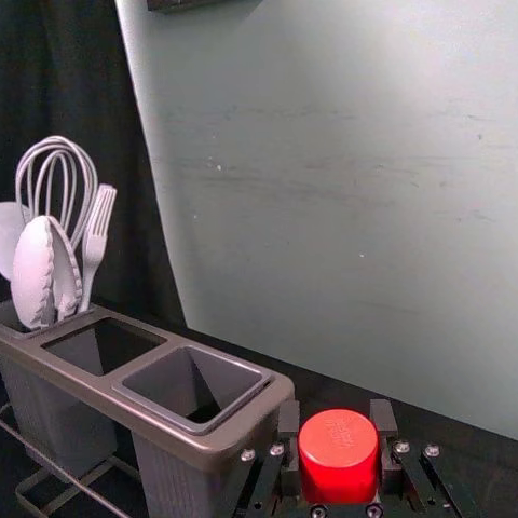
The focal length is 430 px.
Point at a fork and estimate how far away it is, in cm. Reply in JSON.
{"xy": [94, 243], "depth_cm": 26.3}
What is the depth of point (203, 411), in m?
0.25
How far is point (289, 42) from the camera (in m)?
0.70
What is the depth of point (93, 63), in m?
0.81
